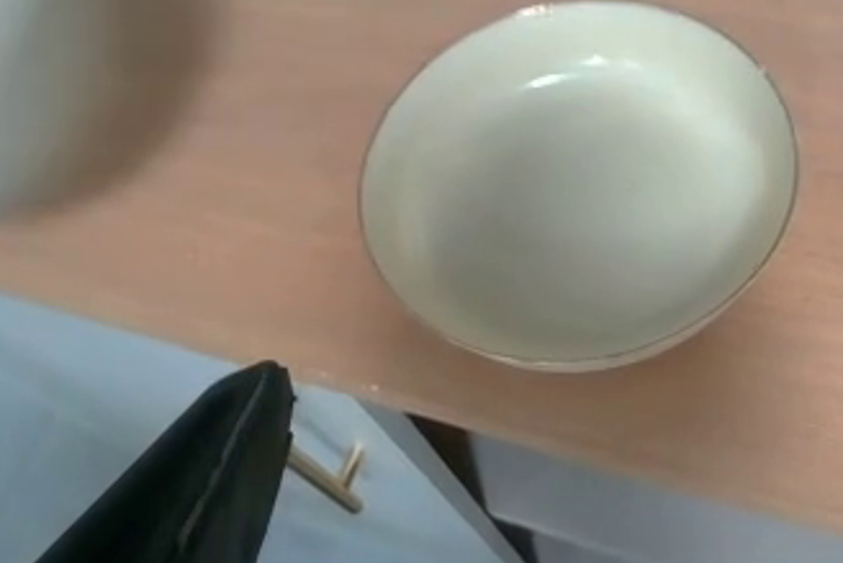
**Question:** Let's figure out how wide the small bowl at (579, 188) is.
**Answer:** 14.7 centimeters

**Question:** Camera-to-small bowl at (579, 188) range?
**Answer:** 31.1 centimeters

